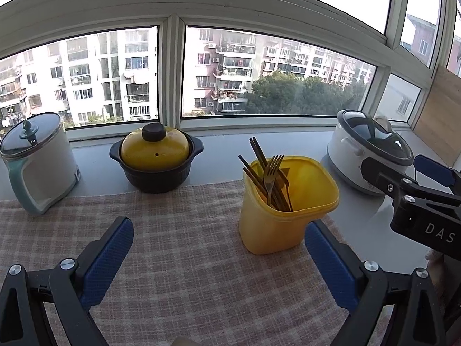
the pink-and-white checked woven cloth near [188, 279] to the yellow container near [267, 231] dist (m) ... 0.148
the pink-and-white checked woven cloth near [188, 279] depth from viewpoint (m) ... 0.299
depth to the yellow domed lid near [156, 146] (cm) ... 39.8
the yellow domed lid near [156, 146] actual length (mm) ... 143
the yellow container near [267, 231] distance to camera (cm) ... 28.4
